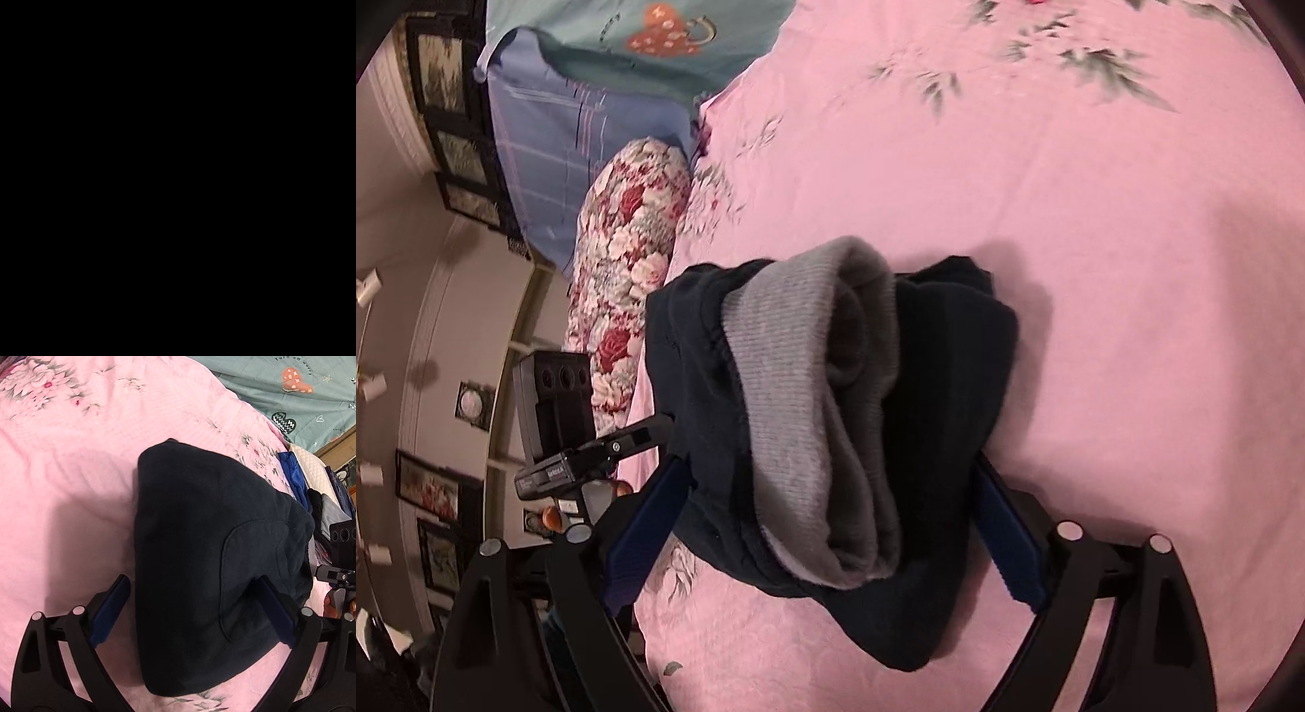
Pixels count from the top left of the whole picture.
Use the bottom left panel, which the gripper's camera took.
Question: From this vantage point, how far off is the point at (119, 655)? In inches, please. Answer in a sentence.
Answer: The estimated depth of the point at (119, 655) from the camera is 3.7 inches.

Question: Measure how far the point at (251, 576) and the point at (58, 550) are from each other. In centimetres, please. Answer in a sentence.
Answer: The direct distance between the point at (251, 576) and the point at (58, 550) works out to 13.9 centimetres.

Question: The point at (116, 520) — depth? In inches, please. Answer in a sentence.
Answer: Looking through the camera, the point at (116, 520) is about 5.1 inches away.

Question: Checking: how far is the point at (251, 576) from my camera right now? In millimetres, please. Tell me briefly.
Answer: The point at (251, 576) sits 107 millimetres from the camera.

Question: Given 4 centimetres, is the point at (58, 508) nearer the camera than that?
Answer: No.

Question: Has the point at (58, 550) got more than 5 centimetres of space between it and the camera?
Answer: Yes.

